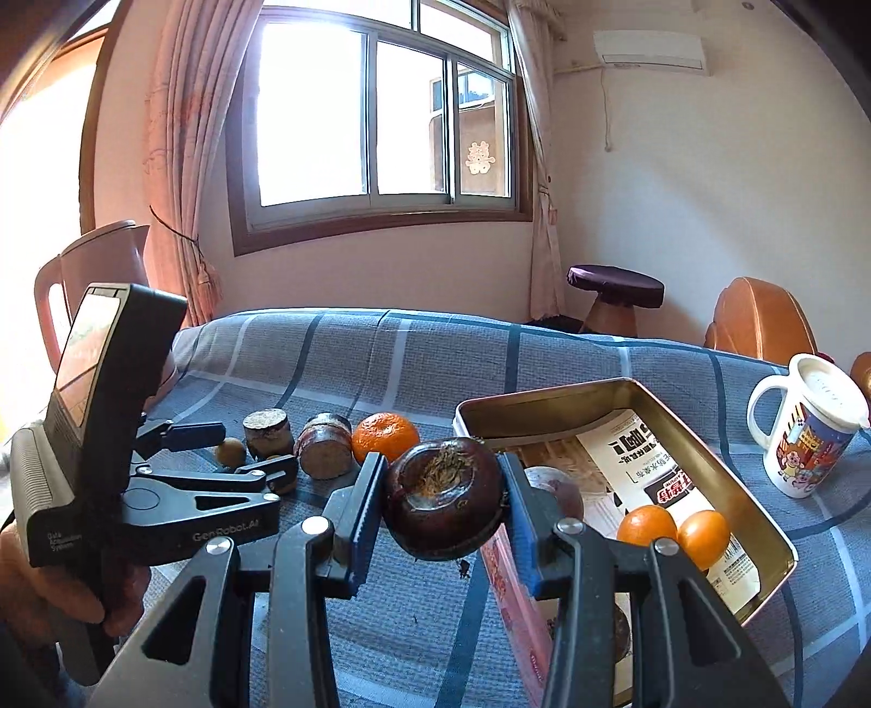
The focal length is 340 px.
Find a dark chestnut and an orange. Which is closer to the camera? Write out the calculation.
Dark chestnut: at (442, 490), depth ≈ 9.9 cm
Orange: at (388, 433), depth ≈ 21.4 cm
Comparison: 9.9 < 21.4
Closer: dark chestnut
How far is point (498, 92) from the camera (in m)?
1.580
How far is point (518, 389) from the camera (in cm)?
28.1
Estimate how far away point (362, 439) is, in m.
0.214
